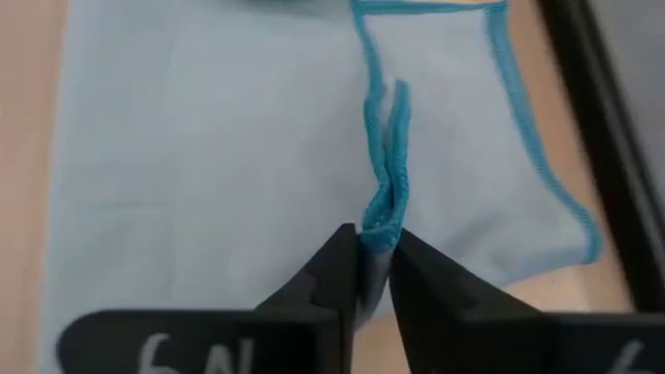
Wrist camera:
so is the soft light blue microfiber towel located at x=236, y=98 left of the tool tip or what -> Yes
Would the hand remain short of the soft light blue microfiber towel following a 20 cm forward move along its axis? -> No
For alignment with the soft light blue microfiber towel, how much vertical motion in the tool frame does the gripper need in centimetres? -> up: 3.8
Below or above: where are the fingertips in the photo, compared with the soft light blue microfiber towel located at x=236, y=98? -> Below
